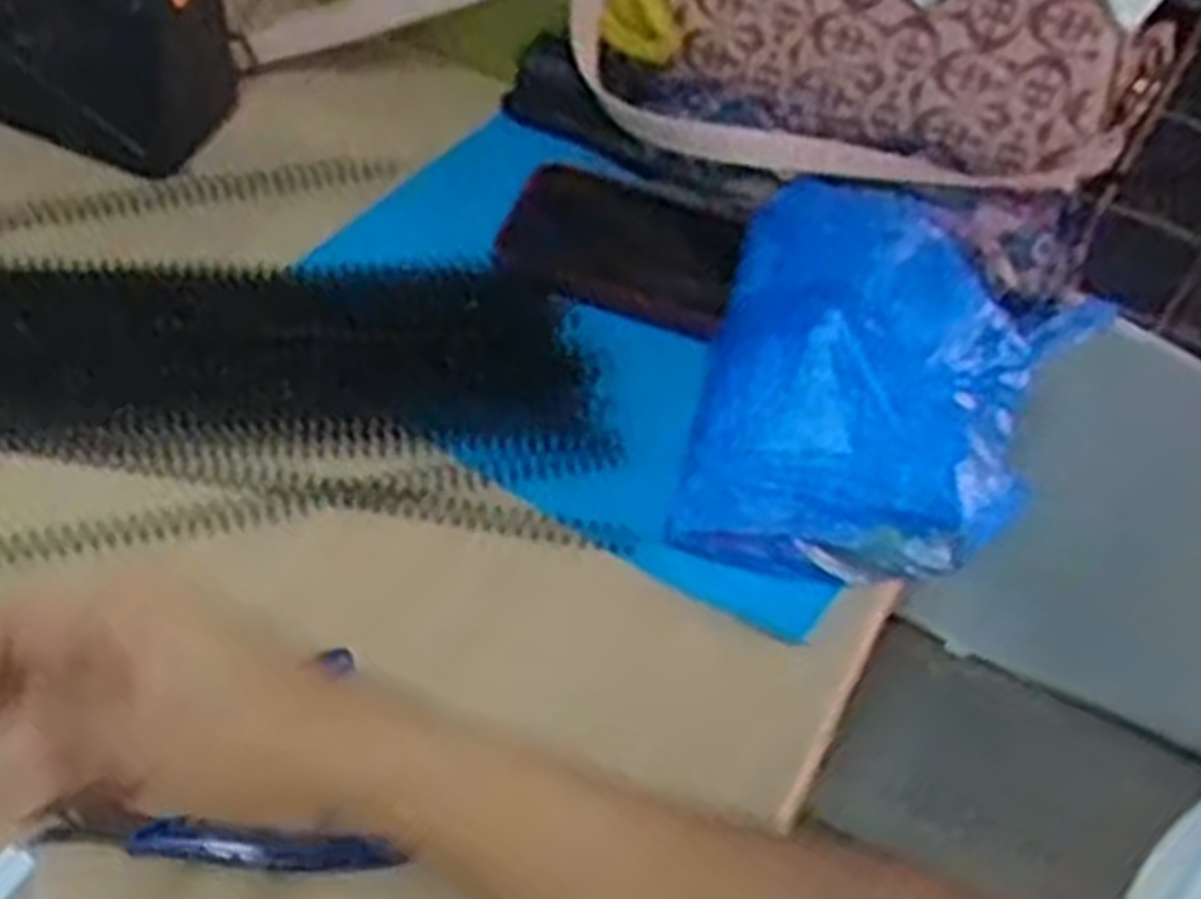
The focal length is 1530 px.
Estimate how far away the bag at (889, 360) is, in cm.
63.1
